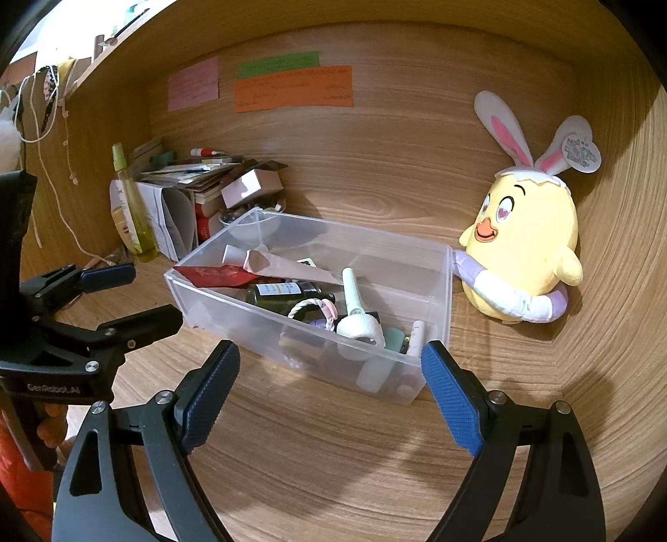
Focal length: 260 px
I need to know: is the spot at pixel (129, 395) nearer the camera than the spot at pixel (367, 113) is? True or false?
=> true
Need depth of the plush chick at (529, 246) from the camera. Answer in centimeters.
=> 18.7 cm
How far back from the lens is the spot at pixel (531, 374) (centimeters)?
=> 19.9 cm
